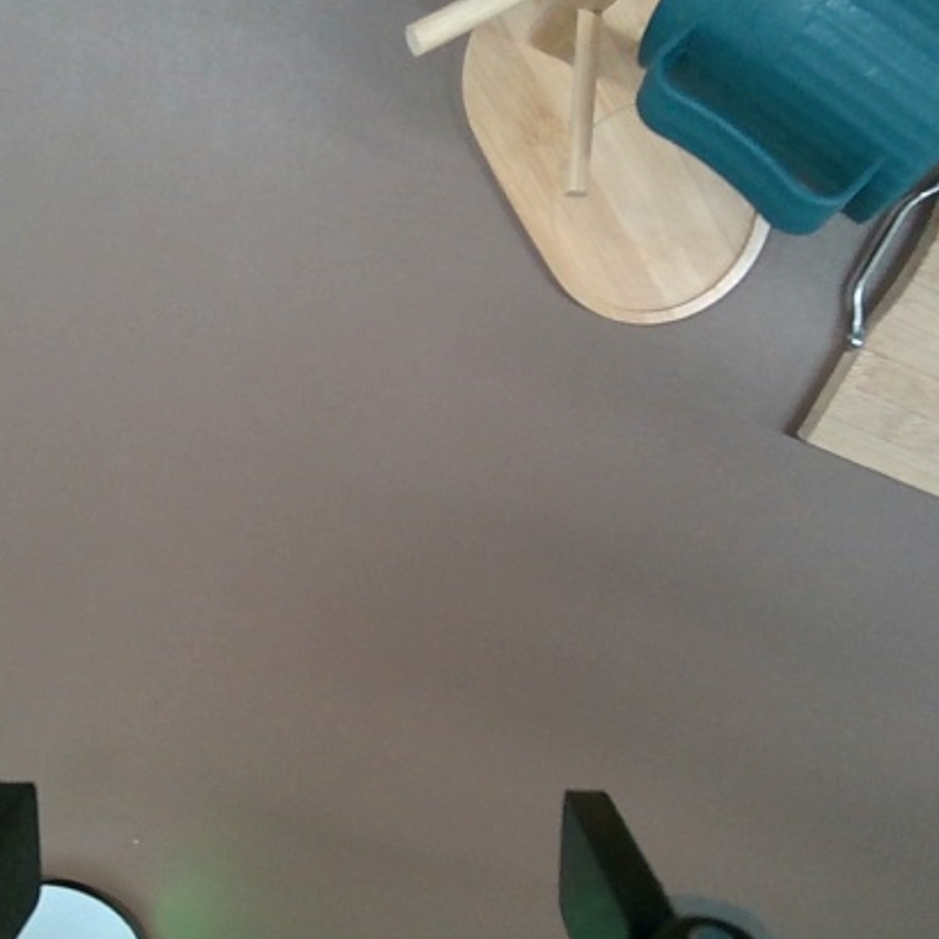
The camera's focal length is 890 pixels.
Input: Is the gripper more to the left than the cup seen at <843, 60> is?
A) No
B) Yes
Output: B)
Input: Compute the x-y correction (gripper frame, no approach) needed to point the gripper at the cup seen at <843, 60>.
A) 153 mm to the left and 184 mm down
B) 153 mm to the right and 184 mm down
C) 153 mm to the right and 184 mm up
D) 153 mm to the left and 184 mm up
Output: C)
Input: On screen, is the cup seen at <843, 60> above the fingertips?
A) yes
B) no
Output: A)
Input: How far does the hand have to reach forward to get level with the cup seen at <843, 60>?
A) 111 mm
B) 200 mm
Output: A)
